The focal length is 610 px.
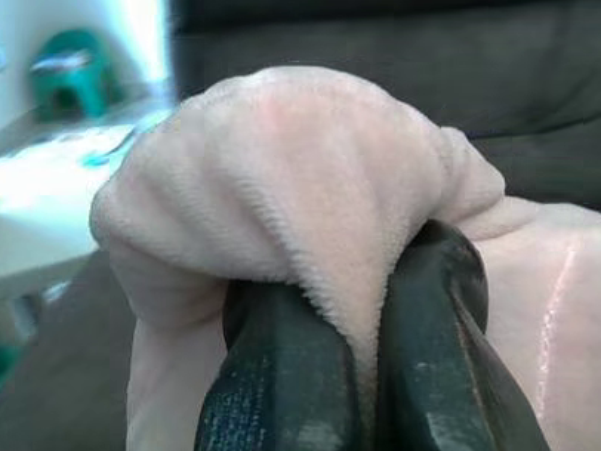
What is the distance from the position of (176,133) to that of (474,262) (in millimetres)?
44

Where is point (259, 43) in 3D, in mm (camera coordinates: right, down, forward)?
(-58, -262, 860)

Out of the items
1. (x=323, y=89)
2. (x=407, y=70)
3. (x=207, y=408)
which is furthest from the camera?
(x=407, y=70)

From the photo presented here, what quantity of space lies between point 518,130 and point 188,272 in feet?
2.768

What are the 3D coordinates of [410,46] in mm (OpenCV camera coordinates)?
(157, -254, 846)

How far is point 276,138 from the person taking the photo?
76 mm

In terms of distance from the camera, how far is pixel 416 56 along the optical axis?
84.5 centimetres

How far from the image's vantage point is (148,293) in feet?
0.341

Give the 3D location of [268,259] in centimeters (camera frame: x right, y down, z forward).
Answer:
(-0.4, 0.4, 7.2)

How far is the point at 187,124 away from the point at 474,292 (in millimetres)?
45

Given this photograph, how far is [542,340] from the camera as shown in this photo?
98 mm

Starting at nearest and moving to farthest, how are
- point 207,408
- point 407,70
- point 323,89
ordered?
point 207,408
point 323,89
point 407,70

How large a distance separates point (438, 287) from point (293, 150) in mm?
25

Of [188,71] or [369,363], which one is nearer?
[369,363]

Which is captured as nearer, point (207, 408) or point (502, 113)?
point (207, 408)

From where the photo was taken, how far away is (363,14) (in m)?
0.854

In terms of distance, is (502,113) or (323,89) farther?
(502,113)

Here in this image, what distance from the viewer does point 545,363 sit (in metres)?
0.096

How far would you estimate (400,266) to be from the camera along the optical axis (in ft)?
0.246

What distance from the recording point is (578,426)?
0.294 feet

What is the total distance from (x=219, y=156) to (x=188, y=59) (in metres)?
0.852

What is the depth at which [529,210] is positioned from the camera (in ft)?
0.414

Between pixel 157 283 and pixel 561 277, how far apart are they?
0.229 ft
